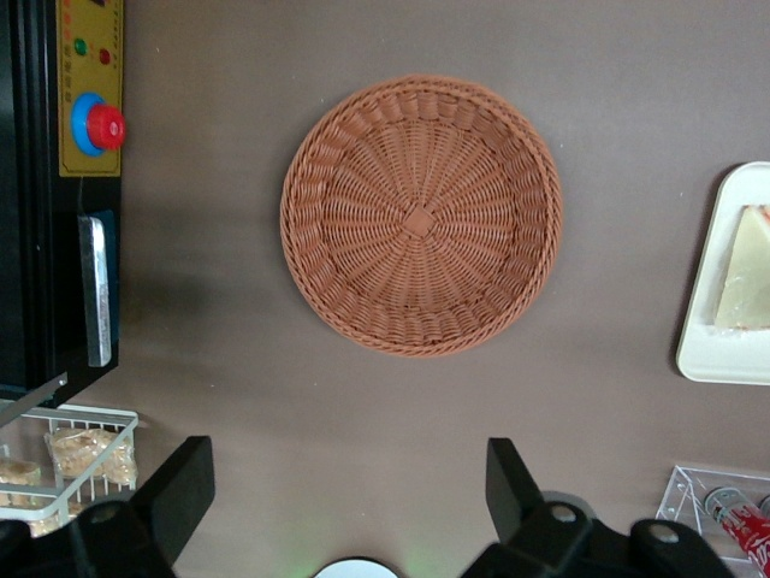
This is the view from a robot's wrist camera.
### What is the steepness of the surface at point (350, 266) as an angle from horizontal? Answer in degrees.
3 degrees

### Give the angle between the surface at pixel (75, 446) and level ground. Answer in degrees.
13 degrees

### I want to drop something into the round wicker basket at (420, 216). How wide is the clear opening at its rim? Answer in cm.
27.4 cm

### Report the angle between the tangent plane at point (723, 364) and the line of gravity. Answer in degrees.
89 degrees

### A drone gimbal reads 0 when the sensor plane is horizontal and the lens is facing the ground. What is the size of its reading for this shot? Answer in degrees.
16 degrees

